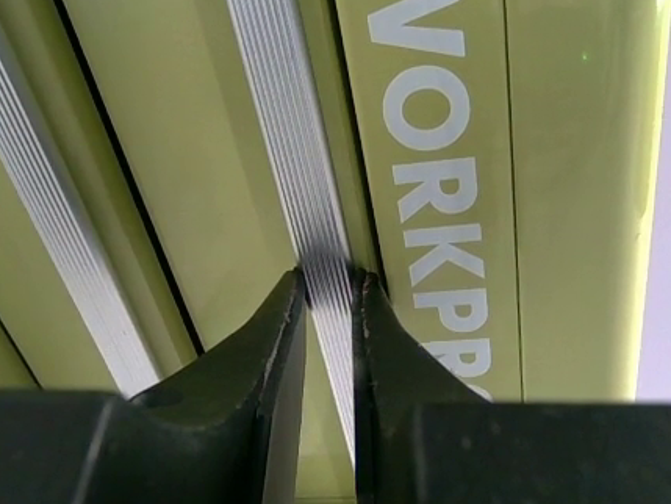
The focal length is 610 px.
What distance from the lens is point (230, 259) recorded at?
15.4 centimetres

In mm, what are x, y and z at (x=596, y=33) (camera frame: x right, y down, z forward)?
(46, -39, 104)

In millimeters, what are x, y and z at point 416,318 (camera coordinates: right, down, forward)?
(20, 16, 148)

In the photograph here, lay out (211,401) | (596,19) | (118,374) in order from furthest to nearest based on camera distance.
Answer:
(118,374) > (596,19) > (211,401)

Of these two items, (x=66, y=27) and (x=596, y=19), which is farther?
(x=66, y=27)

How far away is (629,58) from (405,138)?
0.043 m

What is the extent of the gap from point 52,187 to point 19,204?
1.6 cm

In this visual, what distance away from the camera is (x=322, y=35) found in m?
0.112

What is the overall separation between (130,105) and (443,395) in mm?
95

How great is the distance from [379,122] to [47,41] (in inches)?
2.82

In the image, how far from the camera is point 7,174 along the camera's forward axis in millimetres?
145

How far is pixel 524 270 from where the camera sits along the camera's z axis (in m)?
0.136

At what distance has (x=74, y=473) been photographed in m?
0.032

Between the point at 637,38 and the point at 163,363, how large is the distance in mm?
142

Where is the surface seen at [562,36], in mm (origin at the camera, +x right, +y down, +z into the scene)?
(40, -38, 105)

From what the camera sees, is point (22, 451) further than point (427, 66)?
No

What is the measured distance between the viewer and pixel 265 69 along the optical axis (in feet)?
0.380

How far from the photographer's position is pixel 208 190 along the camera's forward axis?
5.60 inches

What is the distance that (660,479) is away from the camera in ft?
0.103

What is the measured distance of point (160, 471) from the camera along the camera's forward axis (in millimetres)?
43

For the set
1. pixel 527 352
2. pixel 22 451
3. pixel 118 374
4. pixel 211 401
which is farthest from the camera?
pixel 118 374

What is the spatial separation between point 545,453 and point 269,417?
0.044 meters
